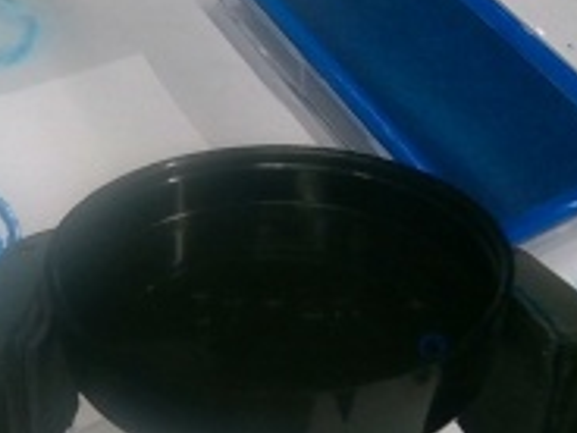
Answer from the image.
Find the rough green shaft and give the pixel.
not in this picture

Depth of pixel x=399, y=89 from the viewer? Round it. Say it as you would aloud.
twenty-two centimetres

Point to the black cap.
x=274, y=327

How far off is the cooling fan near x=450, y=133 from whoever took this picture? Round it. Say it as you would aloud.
no cooling fan in view

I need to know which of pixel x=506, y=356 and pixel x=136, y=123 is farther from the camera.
pixel x=136, y=123

